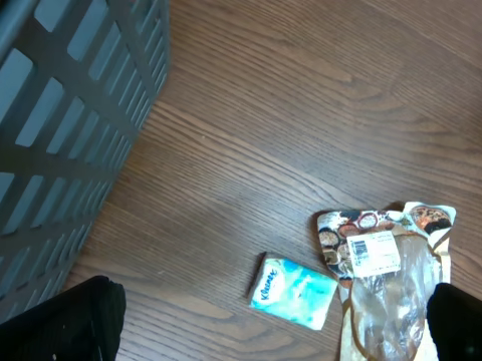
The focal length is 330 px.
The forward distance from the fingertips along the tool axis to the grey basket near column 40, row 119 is 57 millimeters.
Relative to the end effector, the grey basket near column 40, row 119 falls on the left.
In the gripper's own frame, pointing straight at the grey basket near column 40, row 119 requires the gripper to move up.
